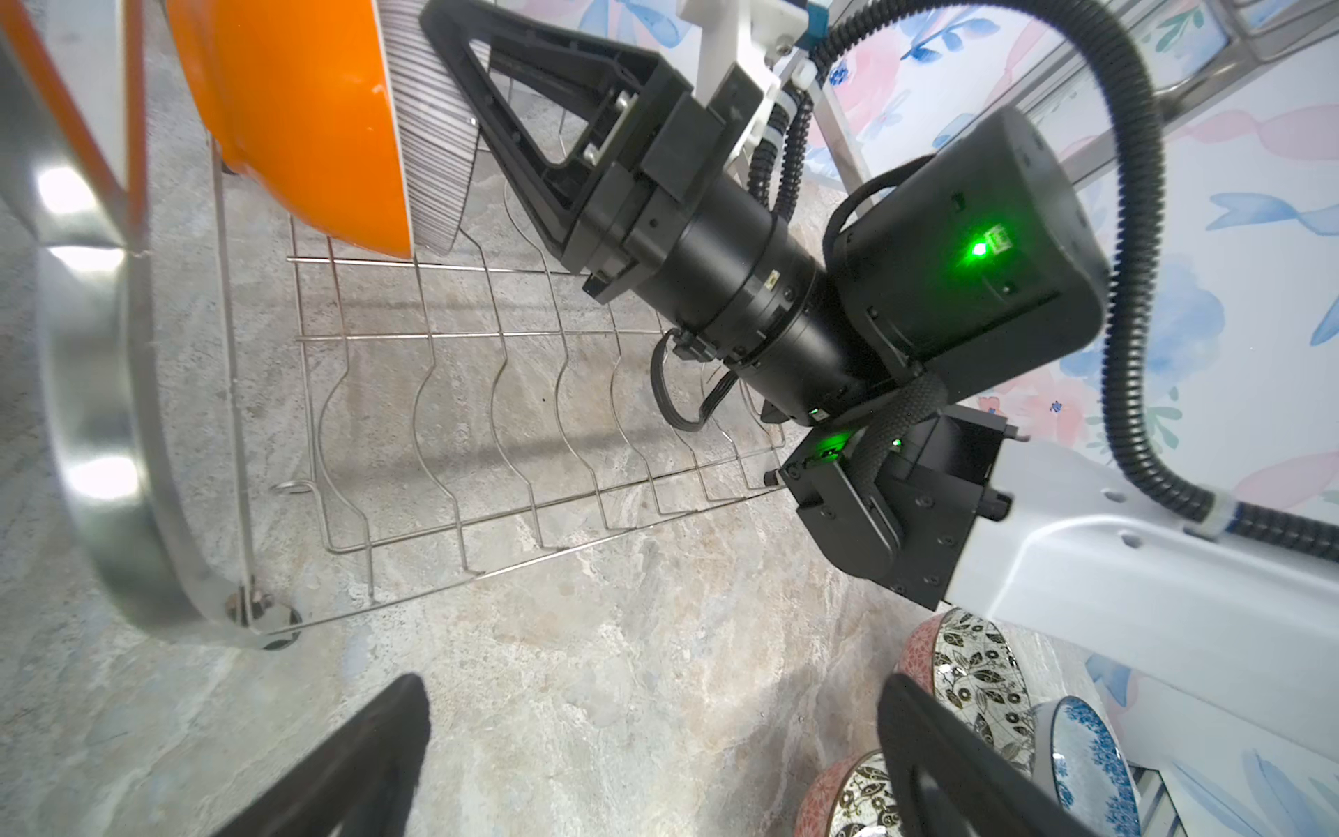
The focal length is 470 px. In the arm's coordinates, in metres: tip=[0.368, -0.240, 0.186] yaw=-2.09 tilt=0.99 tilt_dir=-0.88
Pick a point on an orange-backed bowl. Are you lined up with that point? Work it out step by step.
Orange-backed bowl: pixel (281, 62)
Spot straight below the gripper: (486, 679)
Offset right in the image ≈ -0.110 m
Offset up in the image ≈ 0.164 m
Image right, in the arm's axes = (cos(yaw), sin(yaw)) = (cos(-2.09), sin(-2.09)) = (-0.496, -0.868)
Image up, in the arm's axes = (-sin(yaw), cos(yaw)) = (0.868, -0.496)
Move = offset right × image right + offset up × image up = -0.110 × (-0.496, -0.868) + 0.164 × (0.868, -0.496) = (0.197, 0.014) m
Goal = tip + move = (0.368, -0.240) + (0.197, 0.014) = (0.565, -0.226) m
Length of the move = √(0.197² + 0.014²) = 0.197 m
Lined up (within 0.02 m)? 0.197 ≥ 0.02, so no
